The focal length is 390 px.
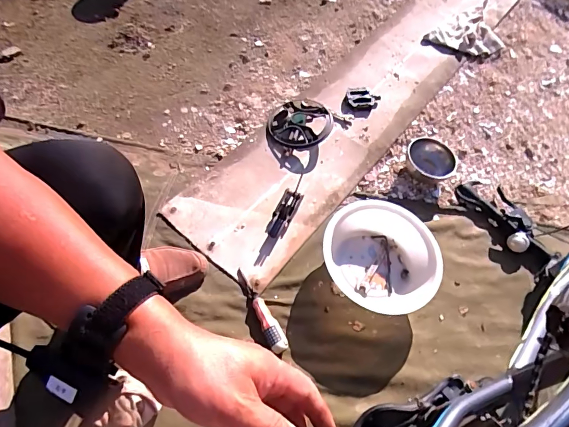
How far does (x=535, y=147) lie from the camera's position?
1099 mm

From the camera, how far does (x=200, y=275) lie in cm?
82.2

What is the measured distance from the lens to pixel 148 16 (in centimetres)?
130.0

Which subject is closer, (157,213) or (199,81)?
(157,213)

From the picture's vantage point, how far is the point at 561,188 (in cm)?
104.8

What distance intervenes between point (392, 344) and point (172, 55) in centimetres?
103.7

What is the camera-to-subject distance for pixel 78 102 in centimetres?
106.7

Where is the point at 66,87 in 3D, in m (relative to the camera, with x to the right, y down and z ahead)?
(-0.610, -0.354, 1.090)

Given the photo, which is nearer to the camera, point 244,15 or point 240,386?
point 240,386

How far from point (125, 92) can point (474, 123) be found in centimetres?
100.5

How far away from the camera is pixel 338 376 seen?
77.0 cm

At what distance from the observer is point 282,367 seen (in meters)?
0.31

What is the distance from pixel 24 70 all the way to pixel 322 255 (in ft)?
3.23

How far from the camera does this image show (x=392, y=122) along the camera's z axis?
1.09 m

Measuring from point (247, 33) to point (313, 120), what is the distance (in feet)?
1.50

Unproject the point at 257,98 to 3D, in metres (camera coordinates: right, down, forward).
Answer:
(-0.078, -0.332, 1.121)

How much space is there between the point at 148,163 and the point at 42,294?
730mm

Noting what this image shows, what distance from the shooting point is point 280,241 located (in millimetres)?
880

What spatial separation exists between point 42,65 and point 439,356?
128.8 centimetres

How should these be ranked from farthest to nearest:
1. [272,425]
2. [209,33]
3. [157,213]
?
[209,33] > [157,213] > [272,425]

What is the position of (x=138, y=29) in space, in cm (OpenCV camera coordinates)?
(-47.0, -59.0, 124.9)

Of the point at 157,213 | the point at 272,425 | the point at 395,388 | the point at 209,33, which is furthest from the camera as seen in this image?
the point at 209,33

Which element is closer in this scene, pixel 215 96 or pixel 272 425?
pixel 272 425
